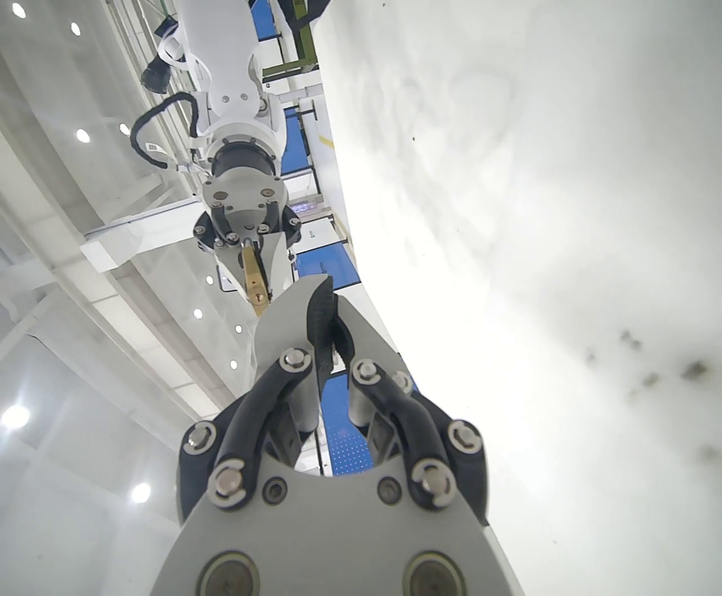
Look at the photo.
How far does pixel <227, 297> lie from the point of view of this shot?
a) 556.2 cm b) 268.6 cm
a
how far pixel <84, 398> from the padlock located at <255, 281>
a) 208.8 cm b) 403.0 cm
b
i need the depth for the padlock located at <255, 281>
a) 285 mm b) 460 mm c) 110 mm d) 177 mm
d
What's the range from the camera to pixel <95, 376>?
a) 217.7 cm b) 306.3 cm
b
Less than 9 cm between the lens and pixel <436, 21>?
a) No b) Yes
a
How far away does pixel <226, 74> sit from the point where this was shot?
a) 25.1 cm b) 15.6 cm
a
